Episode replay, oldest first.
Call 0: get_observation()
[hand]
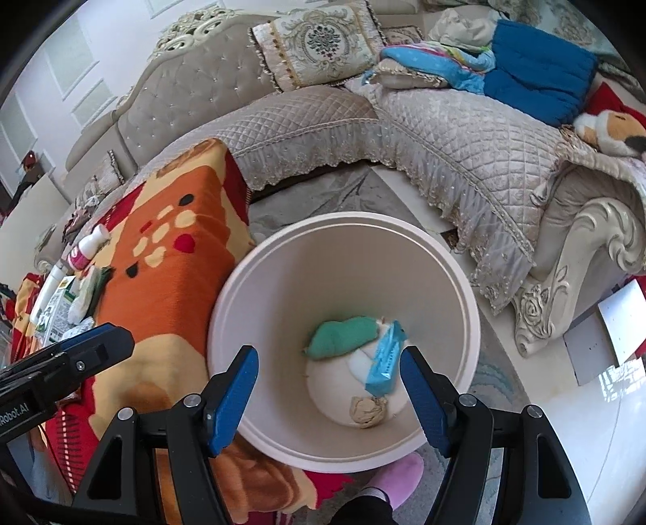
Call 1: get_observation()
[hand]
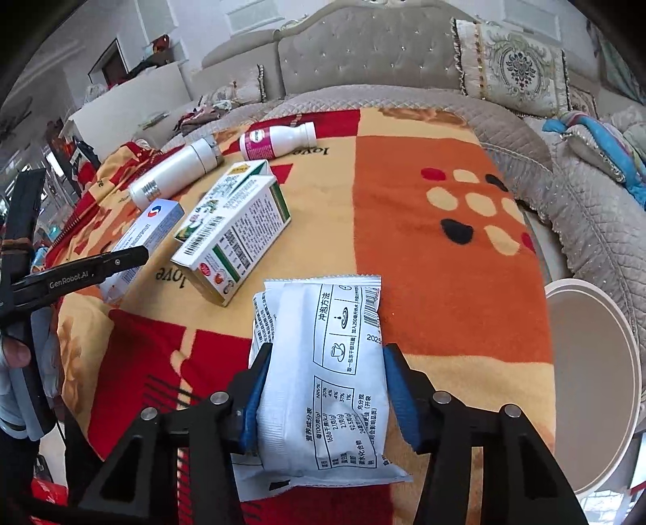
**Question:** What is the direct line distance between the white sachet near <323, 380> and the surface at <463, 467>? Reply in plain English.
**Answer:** Measured in 3D, the distance from the white sachet near <323, 380> to the surface at <463, 467> is 64 mm.

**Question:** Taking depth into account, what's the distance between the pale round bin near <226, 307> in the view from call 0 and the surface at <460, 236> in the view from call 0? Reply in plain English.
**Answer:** The surface at <460, 236> in the view from call 0 lies at a distance from the pale round bin near <226, 307> in the view from call 0 of about 601 mm.

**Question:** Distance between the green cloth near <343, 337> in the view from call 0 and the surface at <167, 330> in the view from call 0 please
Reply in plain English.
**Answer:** The estimated distance from the surface at <167, 330> in the view from call 0 to the green cloth near <343, 337> in the view from call 0 is 302 mm.

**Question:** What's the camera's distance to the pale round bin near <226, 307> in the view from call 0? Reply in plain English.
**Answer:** The range from the camera to the pale round bin near <226, 307> in the view from call 0 is 257 mm.

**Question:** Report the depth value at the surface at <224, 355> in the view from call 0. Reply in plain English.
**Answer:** The surface at <224, 355> in the view from call 0 appears at a camera distance of 237 mm.

